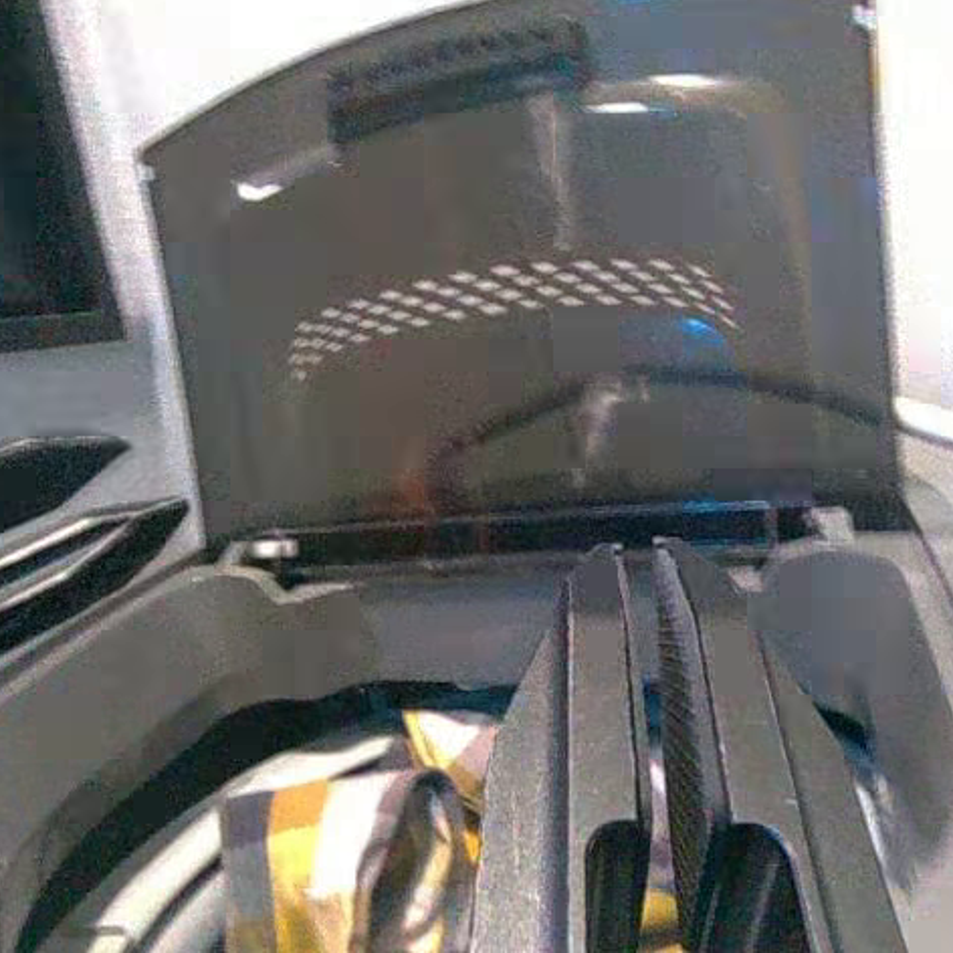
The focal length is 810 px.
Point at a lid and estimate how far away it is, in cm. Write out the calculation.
Position in the image: (538, 251)
Opposite edges: (168, 280), (879, 233)
Apparent span = √((879 - 168)² + (280 - 233)²) = 713 px
Actual span ≈ 40.5 cm
Distance from the camera = focal length × actual span / apparent span = 810 × 40.5 / 713 = 46.0 cm
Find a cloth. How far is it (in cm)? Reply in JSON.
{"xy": [344, 863], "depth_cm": 37.1}
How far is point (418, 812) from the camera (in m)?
0.391
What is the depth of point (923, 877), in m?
0.228
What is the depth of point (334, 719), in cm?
50.3
